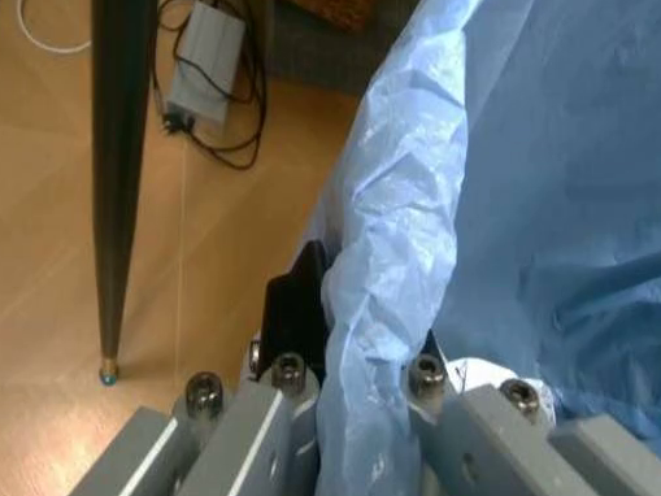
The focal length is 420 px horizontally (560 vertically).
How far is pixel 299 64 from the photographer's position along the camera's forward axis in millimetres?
1102

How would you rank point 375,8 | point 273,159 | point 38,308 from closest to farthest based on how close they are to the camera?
1. point 38,308
2. point 273,159
3. point 375,8

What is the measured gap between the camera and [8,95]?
0.860 m

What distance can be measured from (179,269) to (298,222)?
11.26 inches

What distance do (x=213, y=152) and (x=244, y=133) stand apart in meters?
0.091

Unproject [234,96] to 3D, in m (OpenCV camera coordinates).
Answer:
(-0.241, -0.285, 1.057)

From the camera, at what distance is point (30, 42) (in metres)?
0.917

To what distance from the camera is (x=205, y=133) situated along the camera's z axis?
99.3cm

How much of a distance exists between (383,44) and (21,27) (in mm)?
866

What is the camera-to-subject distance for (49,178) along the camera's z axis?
2.745 ft

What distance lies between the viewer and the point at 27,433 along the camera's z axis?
0.686 meters

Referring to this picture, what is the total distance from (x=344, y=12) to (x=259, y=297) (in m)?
0.580

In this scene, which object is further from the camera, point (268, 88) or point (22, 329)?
point (268, 88)

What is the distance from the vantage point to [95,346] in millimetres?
769

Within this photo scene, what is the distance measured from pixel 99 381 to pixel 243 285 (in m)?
0.315

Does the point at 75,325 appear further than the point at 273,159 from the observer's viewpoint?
No

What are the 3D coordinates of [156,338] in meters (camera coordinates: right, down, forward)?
(-0.344, 0.134, 0.811)

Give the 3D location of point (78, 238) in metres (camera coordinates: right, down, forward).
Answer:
(-0.508, -0.015, 0.819)

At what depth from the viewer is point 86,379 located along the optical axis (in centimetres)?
74.5

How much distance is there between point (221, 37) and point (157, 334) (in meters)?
0.578

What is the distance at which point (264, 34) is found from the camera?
1.148m

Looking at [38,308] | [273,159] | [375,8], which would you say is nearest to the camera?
[38,308]

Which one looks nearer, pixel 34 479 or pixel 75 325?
pixel 34 479
